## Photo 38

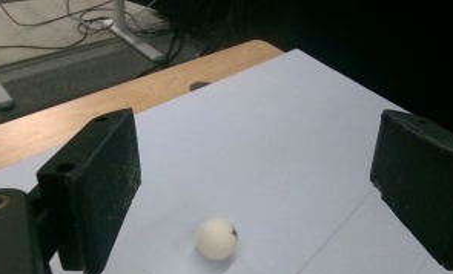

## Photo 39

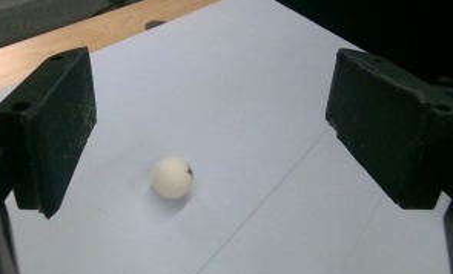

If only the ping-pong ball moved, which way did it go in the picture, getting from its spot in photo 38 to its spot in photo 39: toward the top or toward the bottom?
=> toward the top
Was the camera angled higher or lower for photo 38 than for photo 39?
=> higher
